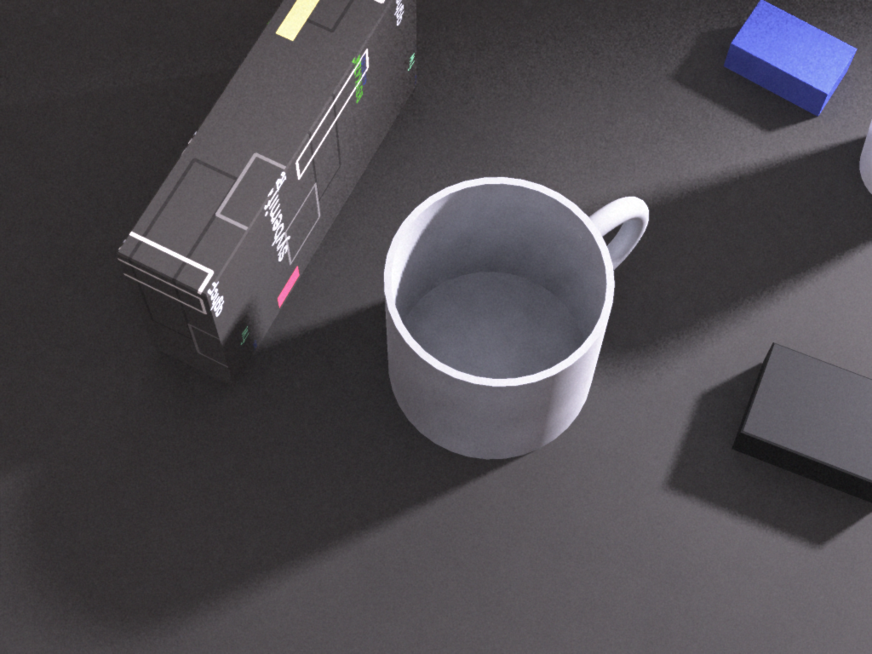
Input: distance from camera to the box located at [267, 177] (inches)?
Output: 25.5 in
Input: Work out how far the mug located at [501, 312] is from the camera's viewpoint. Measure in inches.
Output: 28.7 in
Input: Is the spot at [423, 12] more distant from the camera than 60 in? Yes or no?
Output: no
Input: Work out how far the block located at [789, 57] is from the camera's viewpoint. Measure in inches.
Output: 30.1 in
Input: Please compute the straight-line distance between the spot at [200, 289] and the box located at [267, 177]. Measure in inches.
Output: 2.2 in
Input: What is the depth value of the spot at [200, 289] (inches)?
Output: 24.8 in
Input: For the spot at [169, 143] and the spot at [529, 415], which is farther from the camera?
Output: the spot at [169, 143]
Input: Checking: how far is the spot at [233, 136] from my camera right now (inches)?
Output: 25.8 in
